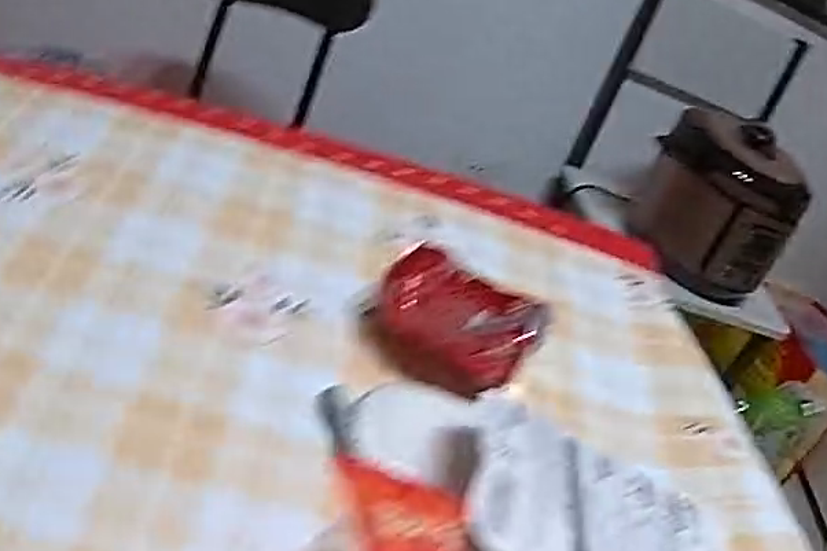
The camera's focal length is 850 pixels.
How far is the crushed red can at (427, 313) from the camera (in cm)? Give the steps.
True span ~ 9.9 cm
Edge pixels: (375, 284), (521, 365)
Span in the image = sqrt((521 - 375)**2 + (365 - 284)**2) = 167 px
Distance from the camera = focal length * true span / span in the image = 850 * 9.9 / 167 = 50.4 cm
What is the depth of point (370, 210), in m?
0.63
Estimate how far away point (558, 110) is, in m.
1.50
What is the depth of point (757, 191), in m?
1.18
